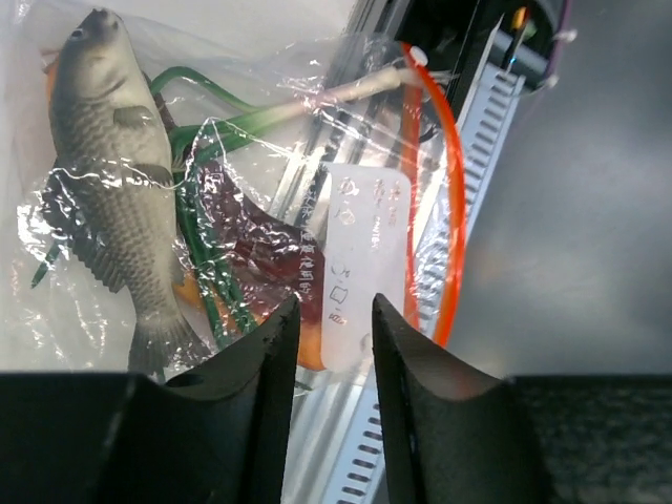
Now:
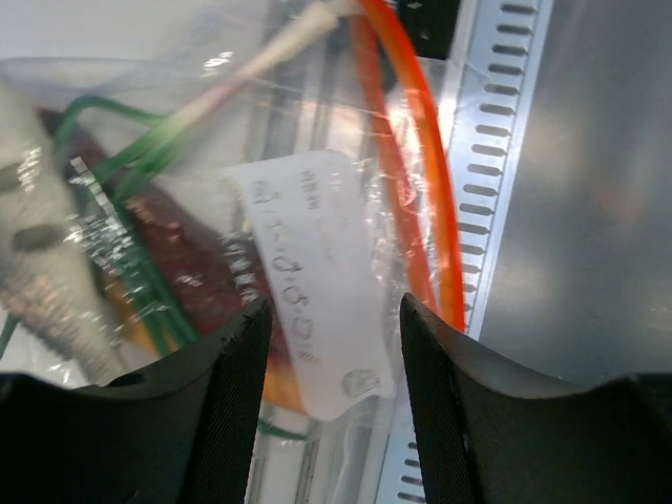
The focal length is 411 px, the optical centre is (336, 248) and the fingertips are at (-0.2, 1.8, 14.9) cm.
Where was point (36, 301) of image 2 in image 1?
[124, 227]
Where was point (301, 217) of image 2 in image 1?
[366, 212]
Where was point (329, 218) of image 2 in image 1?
[384, 218]
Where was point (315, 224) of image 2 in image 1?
[373, 219]
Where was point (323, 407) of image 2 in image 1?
[339, 360]
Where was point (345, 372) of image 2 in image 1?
[366, 332]
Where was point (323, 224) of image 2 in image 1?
[379, 220]
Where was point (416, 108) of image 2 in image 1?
[451, 161]
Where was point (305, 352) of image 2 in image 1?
[335, 314]
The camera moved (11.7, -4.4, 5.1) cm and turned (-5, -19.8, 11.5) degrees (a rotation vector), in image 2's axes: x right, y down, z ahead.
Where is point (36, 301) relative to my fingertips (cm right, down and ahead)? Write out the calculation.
Same point in image 1: (124, 227)
Lens distortion: small
Without the rotation = (124, 227) rotated by (5, 19.8, -11.5) degrees = (277, 220)
Disparity in x = 277 - 36 = 241 px
Pixels from centre = 277 - 336 = -59 px
Depth = (focal length * move right - pixels from centre * move ahead) / disparity = (411 * 11.7 - (-59) * 5.1) / 241 = (4808.7 - (-300.9)) / 241 = 5109.6 / 241 = 21.2 cm
Right of the camera ~ -15.7 cm
Down from the camera ~ 2.8 cm
From the fingertips = (right, down, depth) - fingertips = (-15.7, 2.8, 21.2) - (-0.2, 1.8, 14.9) = (-15.5, 1.0, 6.3) cm
Between the fingers? no
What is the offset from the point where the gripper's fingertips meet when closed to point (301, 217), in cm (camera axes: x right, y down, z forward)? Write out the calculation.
Same point in image 1: (366, 212)
Lens distortion: small
Without the rotation = (366, 212) rotated by (5, 19.8, -11.5) degrees = (506, 149)
Disparity in x = 506 - 301 = 205 px
Pixels from centre = 506 - 336 = 170 px
Depth = (focal length * move right - pixels from centre * move ahead) / disparity = (411 * 11.7 - 170 * 5.1) / 205 = (4808.7 - 867) / 205 = 3941.7 / 205 = 19.2 cm
Right of the camera = (x - centre x) * depth / focal length = (301 - 336) * 19.2 / 411 = -1.6 cm
Down from the camera = (y - centre y) * depth / focal length = (217 - 248) * 19.2 / 411 = -1.4 cm
From the fingertips = (right, down, depth) - fingertips = (-1.6, -1.4, 19.2) - (-0.2, 1.8, 14.9) = (-1.4, -3.2, 4.3) cm
Between the fingers? no
